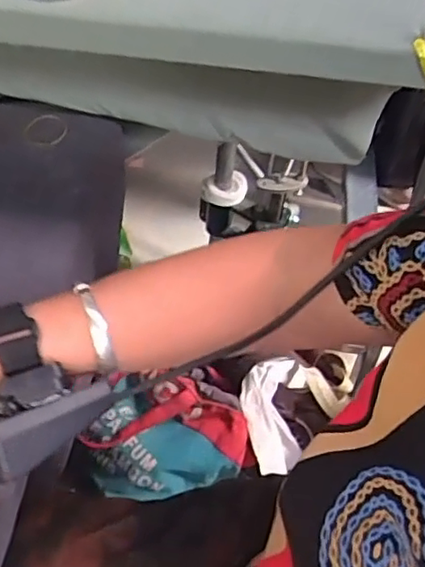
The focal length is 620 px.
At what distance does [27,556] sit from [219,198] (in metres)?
0.62

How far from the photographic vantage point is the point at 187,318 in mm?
363

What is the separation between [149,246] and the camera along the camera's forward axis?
1184 millimetres

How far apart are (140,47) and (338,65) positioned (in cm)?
12.9

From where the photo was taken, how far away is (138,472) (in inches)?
30.74

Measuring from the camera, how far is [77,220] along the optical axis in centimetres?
55.3

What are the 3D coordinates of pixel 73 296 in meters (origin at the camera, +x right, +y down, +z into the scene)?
(-0.080, 0.008, 0.359)

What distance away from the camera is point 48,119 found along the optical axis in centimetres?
63.0

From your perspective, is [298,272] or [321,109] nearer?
[298,272]

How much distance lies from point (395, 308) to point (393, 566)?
0.12m

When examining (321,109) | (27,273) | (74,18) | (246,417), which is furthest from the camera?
(246,417)

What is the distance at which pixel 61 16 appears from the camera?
0.40 metres

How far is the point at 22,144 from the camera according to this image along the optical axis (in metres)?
0.61

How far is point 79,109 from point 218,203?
14.90 inches

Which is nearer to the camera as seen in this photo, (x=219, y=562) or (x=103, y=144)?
(x=219, y=562)

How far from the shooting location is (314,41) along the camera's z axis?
39.5cm

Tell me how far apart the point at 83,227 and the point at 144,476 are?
0.37 meters

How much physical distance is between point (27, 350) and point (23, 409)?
32 millimetres

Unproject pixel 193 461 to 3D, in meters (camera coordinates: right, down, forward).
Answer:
(-0.024, 0.224, 0.782)

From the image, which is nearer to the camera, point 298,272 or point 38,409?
point 38,409

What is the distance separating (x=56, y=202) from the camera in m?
0.55

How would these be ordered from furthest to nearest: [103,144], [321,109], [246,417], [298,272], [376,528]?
[246,417]
[103,144]
[321,109]
[298,272]
[376,528]

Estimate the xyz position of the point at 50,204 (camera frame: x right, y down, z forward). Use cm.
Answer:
(-14.2, -6.9, 54.7)
